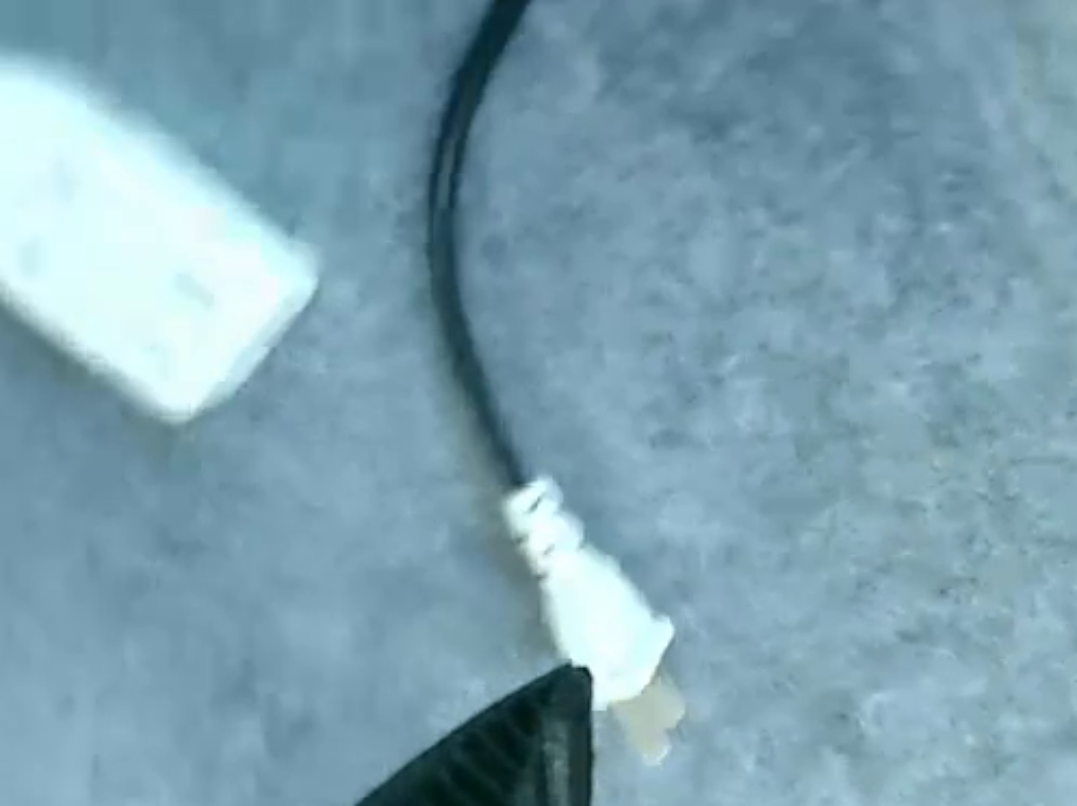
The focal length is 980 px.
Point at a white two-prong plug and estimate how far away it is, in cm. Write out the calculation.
Location: (592, 618)
Edges: (558, 644), (638, 594)
Size in the image = sqrt((638 - 558)^2 + (644 - 594)^2) = 94 px
True size: about 1.7 cm
Distance from the camera = focal length * true size / size in the image = 980 * 1.7 / 94 = 17.7 cm
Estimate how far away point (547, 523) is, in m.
0.166
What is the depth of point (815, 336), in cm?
16.1
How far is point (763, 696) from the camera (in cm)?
18.6
